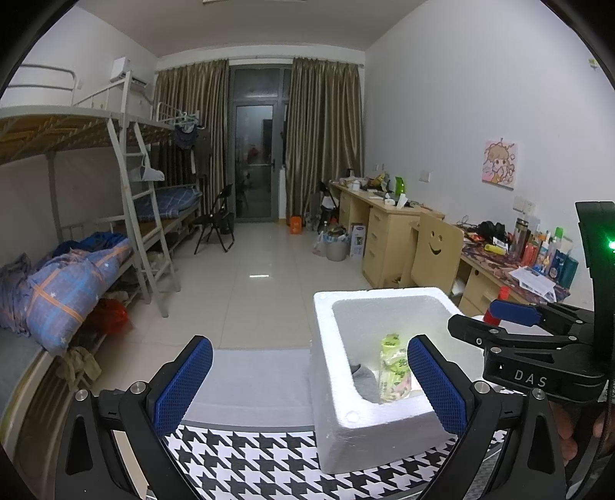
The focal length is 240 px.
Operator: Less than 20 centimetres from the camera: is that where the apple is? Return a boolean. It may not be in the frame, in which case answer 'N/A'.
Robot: N/A
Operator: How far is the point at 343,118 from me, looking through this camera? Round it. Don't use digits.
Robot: Three hundred six centimetres.
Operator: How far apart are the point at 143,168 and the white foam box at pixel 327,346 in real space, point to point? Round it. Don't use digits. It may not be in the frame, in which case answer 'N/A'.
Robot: One hundred eighty-eight centimetres.
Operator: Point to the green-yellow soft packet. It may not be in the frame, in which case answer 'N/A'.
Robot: 394,367
